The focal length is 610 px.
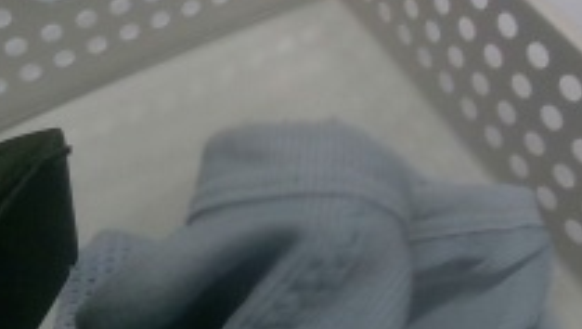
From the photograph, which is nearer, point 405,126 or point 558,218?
point 558,218

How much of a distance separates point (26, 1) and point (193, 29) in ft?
0.246

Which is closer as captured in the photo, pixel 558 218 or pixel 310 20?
pixel 558 218

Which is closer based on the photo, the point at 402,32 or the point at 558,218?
the point at 558,218

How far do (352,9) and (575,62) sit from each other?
130 millimetres

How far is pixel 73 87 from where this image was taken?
10.47 inches

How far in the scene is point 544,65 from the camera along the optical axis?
193 millimetres

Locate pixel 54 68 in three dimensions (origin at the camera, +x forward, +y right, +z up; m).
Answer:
(0.254, -0.101, 0.041)

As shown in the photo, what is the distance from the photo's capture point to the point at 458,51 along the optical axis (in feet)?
0.756

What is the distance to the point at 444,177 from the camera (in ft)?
0.819

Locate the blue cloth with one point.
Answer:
[324, 294]

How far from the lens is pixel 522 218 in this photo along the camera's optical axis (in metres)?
0.174

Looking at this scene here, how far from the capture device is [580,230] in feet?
0.695

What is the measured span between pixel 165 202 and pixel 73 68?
2.88 inches

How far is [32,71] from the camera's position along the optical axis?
0.250m

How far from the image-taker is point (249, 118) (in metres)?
0.264

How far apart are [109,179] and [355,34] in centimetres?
13.0

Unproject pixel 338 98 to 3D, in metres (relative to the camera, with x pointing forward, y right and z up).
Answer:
(0.269, 0.021, 0.029)
